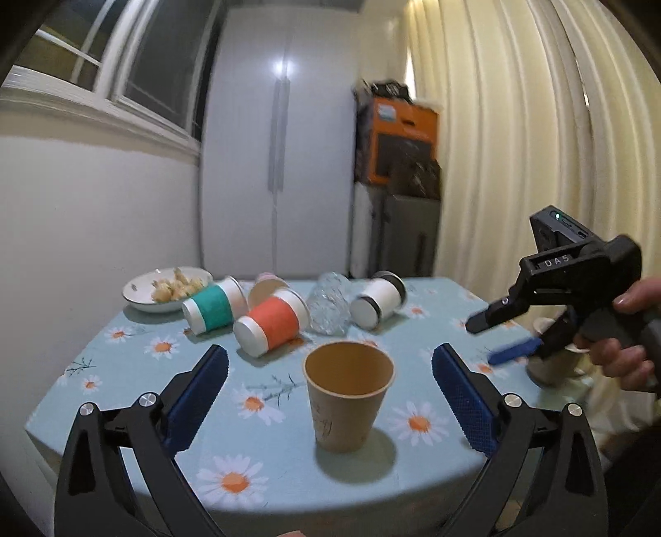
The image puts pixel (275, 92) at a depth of 132.3 centimetres.
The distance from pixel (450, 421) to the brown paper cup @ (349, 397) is 15.0 centimetres.
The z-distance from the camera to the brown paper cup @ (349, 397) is 15.6 centimetres.
